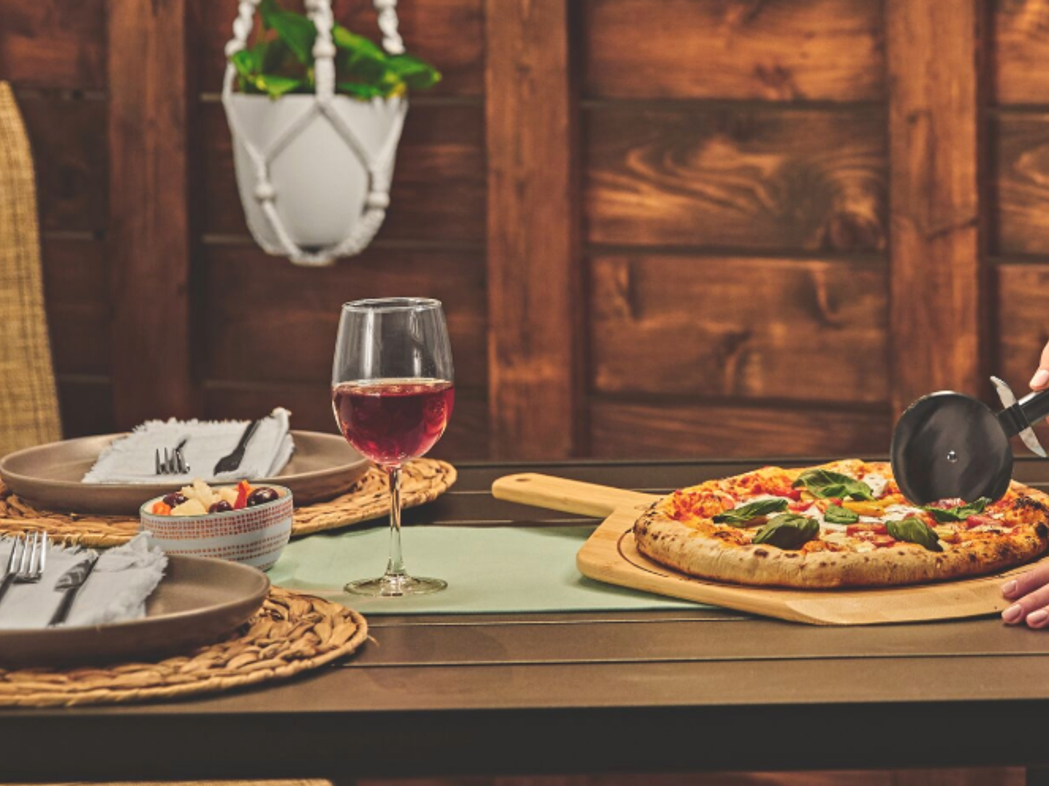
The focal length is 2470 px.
Roughly how much farther back than the wine glass at pixel x=394, y=404 is the second gray plate at pixel x=78, y=457 (meters)?

0.36 metres.

The wine glass at pixel x=394, y=404 to the second gray plate at pixel x=78, y=457, how far (meters)?

0.48 metres.

The surface at x=418, y=418 is less than 2.9 metres from camera, true? Answer yes or no.

Yes.

Now find how far the wooden pizza peel at pixel x=777, y=601 is from the surface at x=682, y=573. Give it in meters.

0.11 metres.

